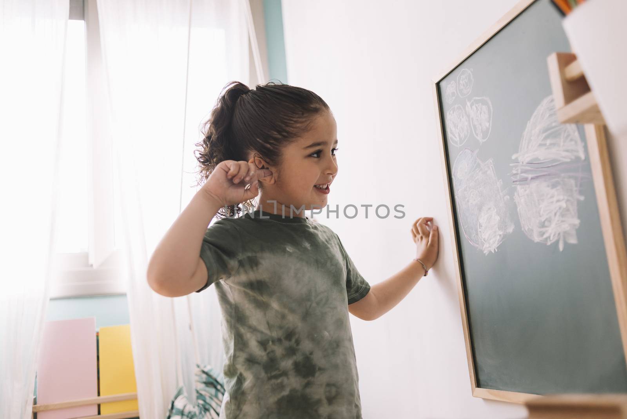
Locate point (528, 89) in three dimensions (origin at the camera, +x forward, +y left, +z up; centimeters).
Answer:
(60, -28, 16)

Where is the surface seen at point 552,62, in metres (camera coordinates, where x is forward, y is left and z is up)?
(0.38, -0.20, 0.12)

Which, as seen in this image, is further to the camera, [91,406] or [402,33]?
[91,406]

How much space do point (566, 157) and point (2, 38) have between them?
177 cm

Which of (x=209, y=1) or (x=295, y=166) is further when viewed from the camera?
(x=209, y=1)

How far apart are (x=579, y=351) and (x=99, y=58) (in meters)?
1.87

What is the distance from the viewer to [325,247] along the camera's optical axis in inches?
34.7

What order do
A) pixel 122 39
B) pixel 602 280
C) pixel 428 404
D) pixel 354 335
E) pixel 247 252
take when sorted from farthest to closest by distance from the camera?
pixel 122 39 > pixel 354 335 > pixel 428 404 > pixel 247 252 > pixel 602 280

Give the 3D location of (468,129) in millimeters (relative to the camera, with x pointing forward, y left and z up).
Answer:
(759, -252, 130)

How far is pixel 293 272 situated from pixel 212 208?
7.1 inches

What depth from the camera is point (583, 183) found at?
20.4 inches

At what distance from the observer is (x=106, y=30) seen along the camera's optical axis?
5.46 feet

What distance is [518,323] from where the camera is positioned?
666mm

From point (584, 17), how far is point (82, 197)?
181cm

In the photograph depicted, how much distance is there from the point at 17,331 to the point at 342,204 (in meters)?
1.09

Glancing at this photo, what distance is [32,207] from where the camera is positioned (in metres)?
1.55

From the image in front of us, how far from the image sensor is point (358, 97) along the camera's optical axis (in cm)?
124

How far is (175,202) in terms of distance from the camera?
1.66 meters

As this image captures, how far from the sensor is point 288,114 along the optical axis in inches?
33.8

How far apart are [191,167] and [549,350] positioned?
1399 millimetres

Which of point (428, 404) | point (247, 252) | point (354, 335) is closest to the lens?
point (247, 252)

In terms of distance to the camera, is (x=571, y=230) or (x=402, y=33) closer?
(x=571, y=230)

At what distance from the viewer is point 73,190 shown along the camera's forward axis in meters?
1.77
